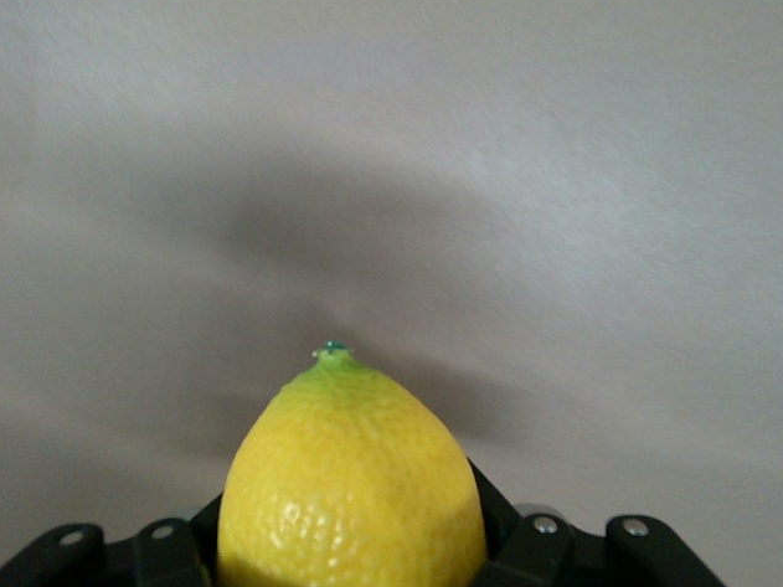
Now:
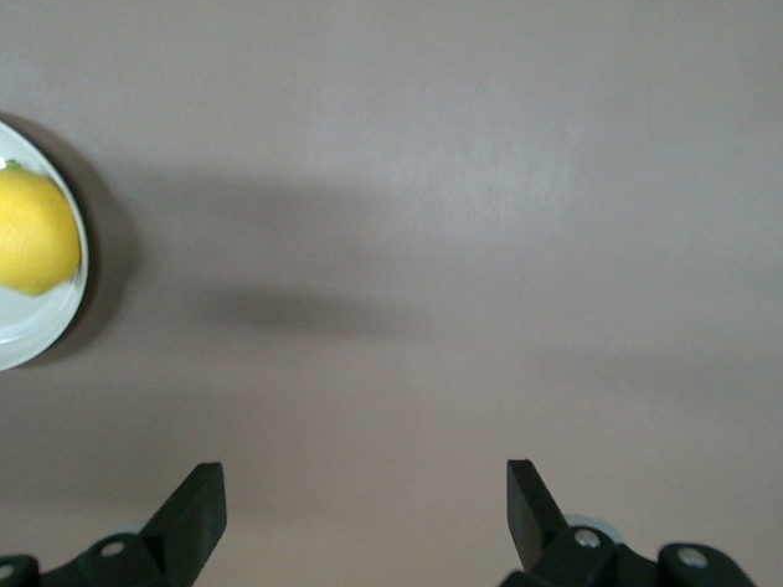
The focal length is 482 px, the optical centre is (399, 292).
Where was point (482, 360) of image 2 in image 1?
[592, 439]
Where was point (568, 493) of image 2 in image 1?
out of view
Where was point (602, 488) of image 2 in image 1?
out of view
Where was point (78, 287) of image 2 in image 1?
out of view
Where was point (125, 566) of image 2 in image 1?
on the gripper
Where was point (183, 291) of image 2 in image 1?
[58, 177]
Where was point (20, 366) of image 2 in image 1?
out of view
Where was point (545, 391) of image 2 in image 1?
[704, 529]
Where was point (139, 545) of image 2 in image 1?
on the gripper
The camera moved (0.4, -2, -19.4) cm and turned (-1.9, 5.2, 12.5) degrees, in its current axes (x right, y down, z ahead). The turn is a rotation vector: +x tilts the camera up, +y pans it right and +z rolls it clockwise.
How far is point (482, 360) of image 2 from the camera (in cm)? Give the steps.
Same point in image 1: (592, 439)
Lens distortion: small
Corrected for the turn = (592, 439) rotated by (1.9, -5.2, -12.5) degrees = (566, 379)
Parallax in x = 566 - 482 = 84 px
Pixels from centre = 566 - 399 = 167 px
Depth = (focal length * move right - pixels from centre * move ahead) / parallax = (482 * 0.4 - 167 * (-19.4)) / 84 = (192.8 - (-3239.8)) / 84 = 3432.6 / 84 = 40.9 cm
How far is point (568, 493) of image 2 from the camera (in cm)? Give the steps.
Same point in image 1: out of view, so can't triangulate
Depth: about 43.4 cm
